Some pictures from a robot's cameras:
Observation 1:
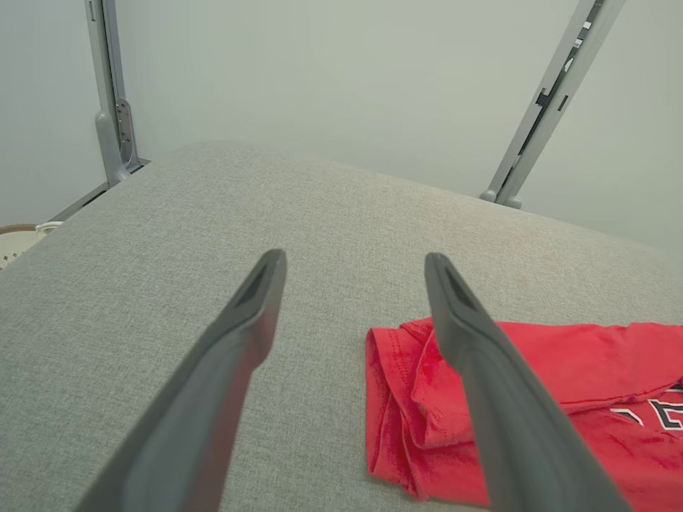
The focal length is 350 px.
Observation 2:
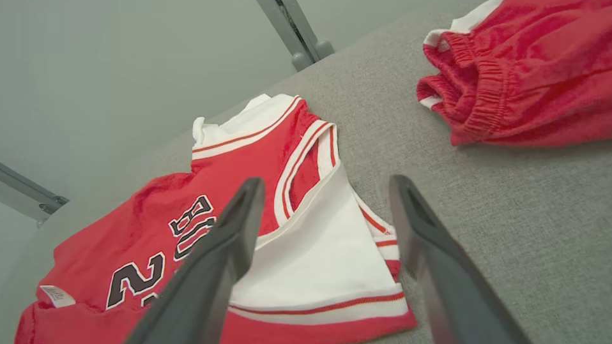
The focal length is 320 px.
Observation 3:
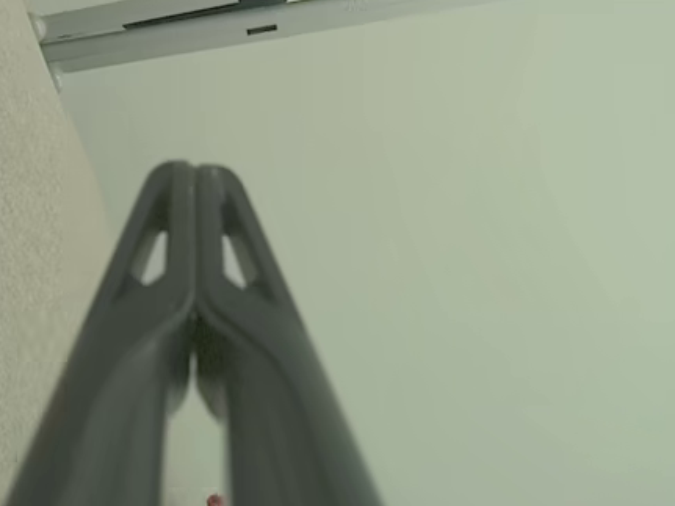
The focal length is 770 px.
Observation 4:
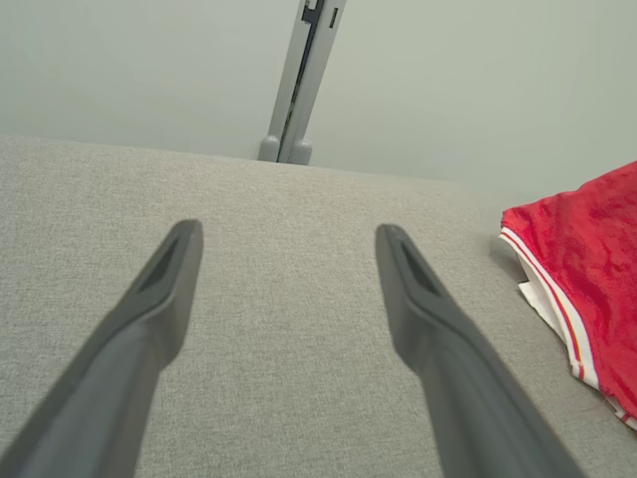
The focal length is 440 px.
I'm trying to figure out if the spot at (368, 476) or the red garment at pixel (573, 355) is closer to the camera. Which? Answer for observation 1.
spot at (368, 476)
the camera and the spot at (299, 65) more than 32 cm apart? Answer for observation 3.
Yes.
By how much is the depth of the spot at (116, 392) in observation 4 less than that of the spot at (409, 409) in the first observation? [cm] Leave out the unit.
15.5
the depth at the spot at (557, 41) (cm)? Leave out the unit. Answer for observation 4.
90.2
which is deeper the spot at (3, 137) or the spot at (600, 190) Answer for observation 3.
spot at (600, 190)
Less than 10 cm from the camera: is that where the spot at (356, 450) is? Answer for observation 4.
No.
